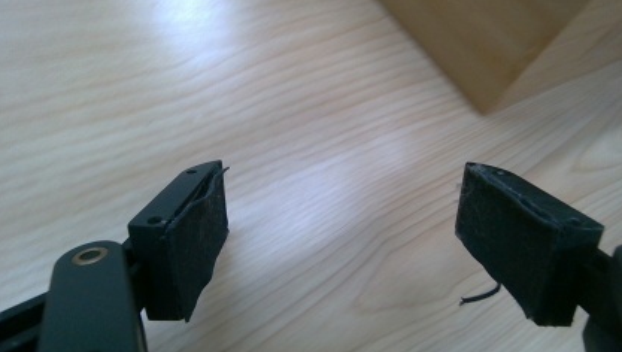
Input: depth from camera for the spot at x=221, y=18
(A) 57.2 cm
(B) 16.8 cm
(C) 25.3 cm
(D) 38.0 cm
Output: B
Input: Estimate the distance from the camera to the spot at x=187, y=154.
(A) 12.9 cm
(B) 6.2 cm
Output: A
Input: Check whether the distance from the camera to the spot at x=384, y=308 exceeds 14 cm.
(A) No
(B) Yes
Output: A
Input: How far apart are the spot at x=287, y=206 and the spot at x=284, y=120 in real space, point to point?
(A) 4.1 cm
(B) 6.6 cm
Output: A
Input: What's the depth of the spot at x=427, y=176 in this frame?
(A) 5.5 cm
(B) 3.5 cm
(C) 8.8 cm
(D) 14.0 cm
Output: D
